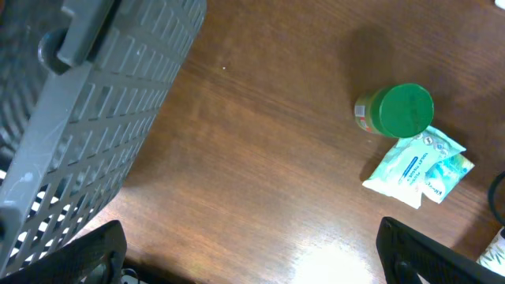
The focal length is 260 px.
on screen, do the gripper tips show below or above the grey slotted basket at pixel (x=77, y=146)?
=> The gripper tips appear below the grey slotted basket at pixel (x=77, y=146) in the photo.
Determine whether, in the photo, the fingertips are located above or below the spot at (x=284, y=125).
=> The fingertips appear below the spot at (x=284, y=125) in the photo.
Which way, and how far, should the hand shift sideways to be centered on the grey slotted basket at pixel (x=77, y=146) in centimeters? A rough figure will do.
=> 13 cm left.
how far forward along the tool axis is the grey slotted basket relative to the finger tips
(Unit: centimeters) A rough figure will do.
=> The grey slotted basket: 9 cm.
